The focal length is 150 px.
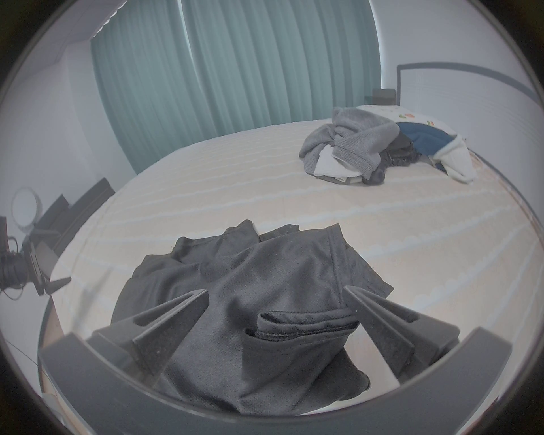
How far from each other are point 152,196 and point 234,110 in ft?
4.115

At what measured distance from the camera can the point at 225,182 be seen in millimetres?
368

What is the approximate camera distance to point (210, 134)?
139.2 cm

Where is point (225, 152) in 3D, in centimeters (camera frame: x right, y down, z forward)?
(-21.1, -30.0, 62.2)

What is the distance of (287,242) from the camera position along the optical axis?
0.521 feet

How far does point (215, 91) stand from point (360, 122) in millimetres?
1504

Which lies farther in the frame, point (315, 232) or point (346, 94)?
point (346, 94)

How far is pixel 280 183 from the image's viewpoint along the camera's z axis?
312 millimetres

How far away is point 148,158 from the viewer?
1.574 m

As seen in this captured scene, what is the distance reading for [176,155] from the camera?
36.83 inches

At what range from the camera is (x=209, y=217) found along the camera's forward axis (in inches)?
10.64

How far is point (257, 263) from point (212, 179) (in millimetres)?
344

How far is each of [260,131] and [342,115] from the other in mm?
749

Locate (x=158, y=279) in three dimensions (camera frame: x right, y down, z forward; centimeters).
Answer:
(-13.0, 7.1, 13.5)

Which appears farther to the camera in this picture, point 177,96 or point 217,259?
point 177,96

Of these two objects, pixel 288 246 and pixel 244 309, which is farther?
pixel 288 246

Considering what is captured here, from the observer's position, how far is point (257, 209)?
261 millimetres

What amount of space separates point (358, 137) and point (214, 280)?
0.318m

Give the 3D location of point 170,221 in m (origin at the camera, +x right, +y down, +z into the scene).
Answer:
(-0.223, 0.009, 0.285)

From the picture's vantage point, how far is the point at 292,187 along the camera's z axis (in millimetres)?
293

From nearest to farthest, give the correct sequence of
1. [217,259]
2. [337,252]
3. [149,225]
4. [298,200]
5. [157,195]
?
[337,252]
[217,259]
[298,200]
[149,225]
[157,195]

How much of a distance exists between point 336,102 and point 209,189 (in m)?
1.486

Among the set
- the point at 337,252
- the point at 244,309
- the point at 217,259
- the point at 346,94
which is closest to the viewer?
the point at 244,309
